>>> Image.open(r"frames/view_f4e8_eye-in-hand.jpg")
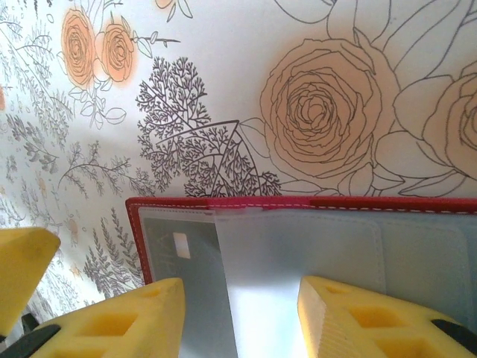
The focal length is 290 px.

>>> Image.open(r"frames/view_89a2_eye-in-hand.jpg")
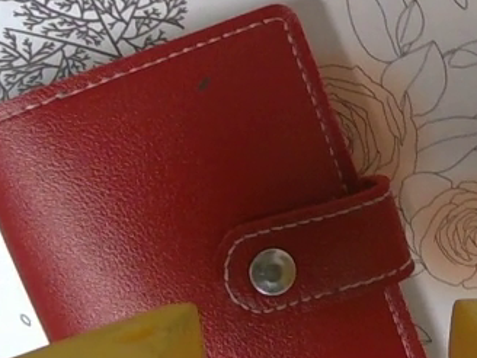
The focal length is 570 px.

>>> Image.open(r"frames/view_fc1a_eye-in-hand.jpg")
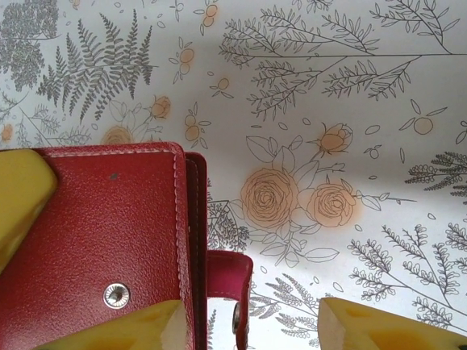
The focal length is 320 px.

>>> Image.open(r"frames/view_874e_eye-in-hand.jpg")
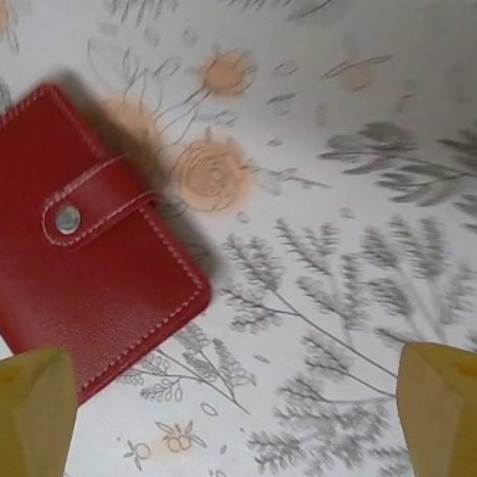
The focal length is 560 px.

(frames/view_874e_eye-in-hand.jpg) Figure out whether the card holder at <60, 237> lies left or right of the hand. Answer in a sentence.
In the photo, the card holder at <60, 237> is found to the left of the gripper.
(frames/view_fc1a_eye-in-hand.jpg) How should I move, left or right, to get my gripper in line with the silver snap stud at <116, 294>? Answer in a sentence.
To grasp the silver snap stud at <116, 294>, the jaws have to slide left.
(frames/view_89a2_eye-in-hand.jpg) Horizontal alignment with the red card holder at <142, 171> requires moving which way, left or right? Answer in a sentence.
Relative to the end effector, the red card holder at <142, 171> falls on the left.
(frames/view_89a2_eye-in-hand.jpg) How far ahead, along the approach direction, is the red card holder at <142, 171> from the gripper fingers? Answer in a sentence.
Along the gripper's pointing direction, the red card holder at <142, 171> lies ahead of the fingertips by 3.2 cm.
